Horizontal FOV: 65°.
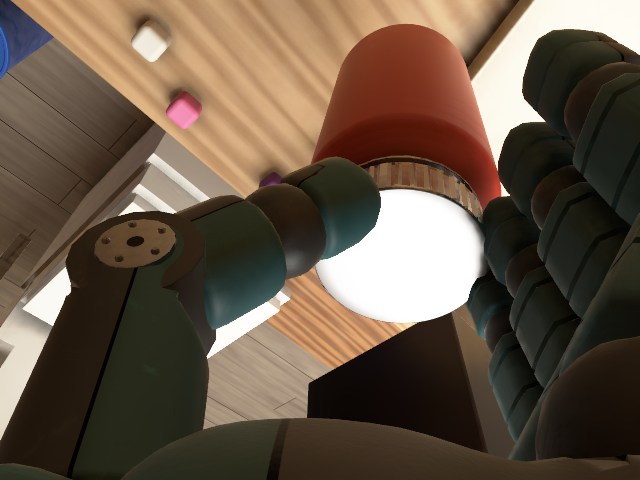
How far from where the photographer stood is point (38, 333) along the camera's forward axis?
113.6 cm

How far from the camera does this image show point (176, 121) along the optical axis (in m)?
0.48

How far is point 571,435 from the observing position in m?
0.05

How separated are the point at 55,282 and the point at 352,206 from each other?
1061 millimetres

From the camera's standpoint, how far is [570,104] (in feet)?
0.41

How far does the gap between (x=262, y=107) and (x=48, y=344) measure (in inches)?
16.66

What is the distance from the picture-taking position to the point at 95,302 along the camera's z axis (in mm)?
102

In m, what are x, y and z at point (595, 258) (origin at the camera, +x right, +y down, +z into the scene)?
(0.063, 0.004, 0.114)

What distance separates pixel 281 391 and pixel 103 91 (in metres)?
1.36

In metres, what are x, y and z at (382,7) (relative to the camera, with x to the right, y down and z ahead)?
(0.054, -0.203, 0.436)

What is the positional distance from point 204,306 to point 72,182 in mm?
1552

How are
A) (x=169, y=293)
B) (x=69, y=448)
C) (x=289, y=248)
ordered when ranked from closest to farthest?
(x=69, y=448) → (x=169, y=293) → (x=289, y=248)

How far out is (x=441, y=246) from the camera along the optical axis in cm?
18.3

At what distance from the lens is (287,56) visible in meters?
0.46

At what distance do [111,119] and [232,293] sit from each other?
4.588 ft

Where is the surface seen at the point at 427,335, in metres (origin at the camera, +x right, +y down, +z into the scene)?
(0.071, 0.063, 0.330)

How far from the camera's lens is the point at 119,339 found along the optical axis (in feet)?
0.31

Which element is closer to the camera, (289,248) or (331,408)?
(289,248)

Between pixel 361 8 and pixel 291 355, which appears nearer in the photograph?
pixel 361 8

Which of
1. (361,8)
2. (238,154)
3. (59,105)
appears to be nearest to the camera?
(361,8)

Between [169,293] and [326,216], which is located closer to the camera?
[169,293]

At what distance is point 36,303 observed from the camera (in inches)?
42.65

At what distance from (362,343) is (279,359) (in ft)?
2.69
